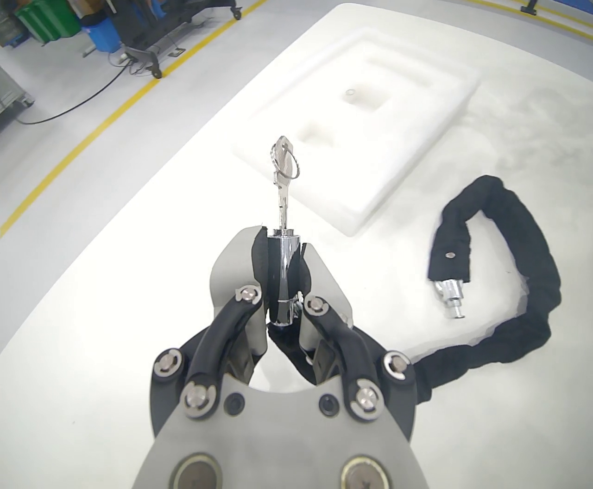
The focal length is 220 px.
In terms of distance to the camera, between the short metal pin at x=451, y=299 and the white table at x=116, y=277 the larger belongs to the white table.
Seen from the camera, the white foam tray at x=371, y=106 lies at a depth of 0.278 m.
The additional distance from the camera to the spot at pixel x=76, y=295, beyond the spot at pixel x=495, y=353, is 0.061 m.
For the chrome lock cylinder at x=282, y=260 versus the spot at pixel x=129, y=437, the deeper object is the spot at pixel x=129, y=437.
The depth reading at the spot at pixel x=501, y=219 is 0.226 m.
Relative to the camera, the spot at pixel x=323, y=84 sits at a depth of 0.295 m.
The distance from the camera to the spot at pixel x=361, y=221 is 0.219 m.
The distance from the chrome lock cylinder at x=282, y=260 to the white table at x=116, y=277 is 0.231 m.
